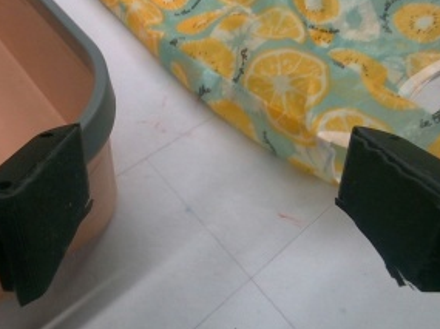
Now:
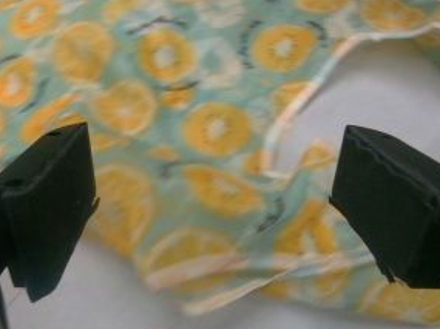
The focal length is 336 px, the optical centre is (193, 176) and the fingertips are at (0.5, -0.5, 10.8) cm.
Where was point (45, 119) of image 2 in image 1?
[199, 24]
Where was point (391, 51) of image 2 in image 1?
out of view
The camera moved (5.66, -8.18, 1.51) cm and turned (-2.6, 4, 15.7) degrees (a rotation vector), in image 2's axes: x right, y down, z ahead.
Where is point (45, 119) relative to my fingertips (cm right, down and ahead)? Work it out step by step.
Match in image 1: (199, 24)
Lens distortion: small
Without the rotation = (199, 24) rotated by (2.6, -4, -15.7) degrees = (131, 12)
Parallax in y = 12 − 119 = -107 px
Pixels from centre = 12 − 176 = -164 px
Depth = (focal length × move down − pixels from centre × move ahead) / parallax = (336 × (-8.18) − (-164) × 1.51) / (-107) = (-2748.48 − (-247.64)) / (-107) = -2500.84 / (-107) = 23.4 cm
Right of the camera = (x − centre x) × depth / focal length = (45 − 193) × 23.4 / 336 = -10.3 cm
Down from the camera = (y − centre y) × depth / focal length = (119 − 176) × 23.4 / 336 = -4.0 cm
Offset = (right, down, depth) − fingertips = (-10.3, -4.0, 23.4) − (0.5, -0.5, 10.8) = (-10.8, -3.5, 12.6) cm
Between the fingers? no
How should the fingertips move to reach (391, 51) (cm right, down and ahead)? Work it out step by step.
Match in image 1: out of view, so can't triangulate
Depth by eye ≈ 26.0 cm
Right of the camera ≈ 15.5 cm
Down from the camera ≈ -9.7 cm
Offset = (right, down, depth) − fingertips = (15.5, -9.7, 26.0) − (0.5, -0.5, 10.8) = (15.0, -9.2, 15.2) cm
Between the fingers? no
